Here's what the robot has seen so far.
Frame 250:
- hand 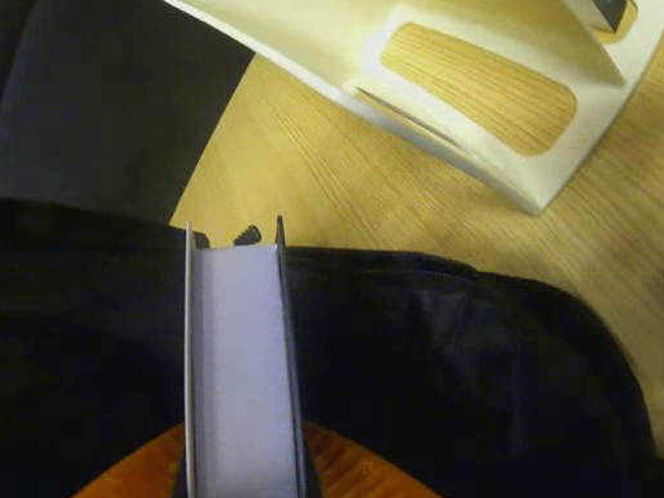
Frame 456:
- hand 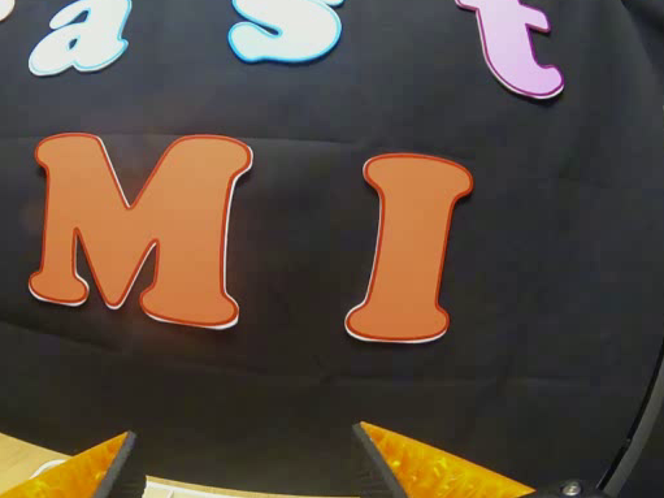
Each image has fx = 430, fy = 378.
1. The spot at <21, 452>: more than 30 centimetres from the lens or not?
yes
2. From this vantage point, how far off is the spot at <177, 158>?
56.3 centimetres
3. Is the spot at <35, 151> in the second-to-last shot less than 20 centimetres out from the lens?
no
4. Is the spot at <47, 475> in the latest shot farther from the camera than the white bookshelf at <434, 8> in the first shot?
no
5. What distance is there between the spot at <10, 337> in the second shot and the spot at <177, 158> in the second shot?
48.1 centimetres
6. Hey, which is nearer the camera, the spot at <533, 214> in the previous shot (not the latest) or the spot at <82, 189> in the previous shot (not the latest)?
the spot at <533, 214> in the previous shot (not the latest)
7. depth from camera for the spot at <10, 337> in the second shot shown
56.7 centimetres
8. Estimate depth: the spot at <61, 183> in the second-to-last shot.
51.7 centimetres
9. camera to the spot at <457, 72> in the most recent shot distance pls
58.8 centimetres
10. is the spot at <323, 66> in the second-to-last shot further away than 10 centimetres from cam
yes
